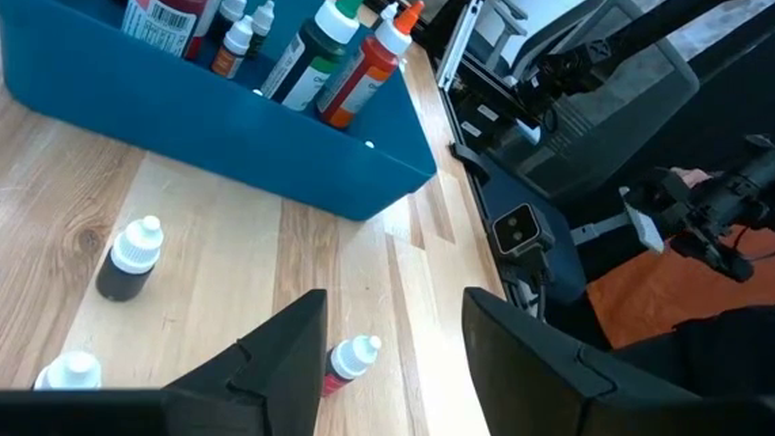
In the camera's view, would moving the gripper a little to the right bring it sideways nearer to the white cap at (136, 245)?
No.
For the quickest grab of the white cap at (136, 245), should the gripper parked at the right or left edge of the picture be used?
Left.
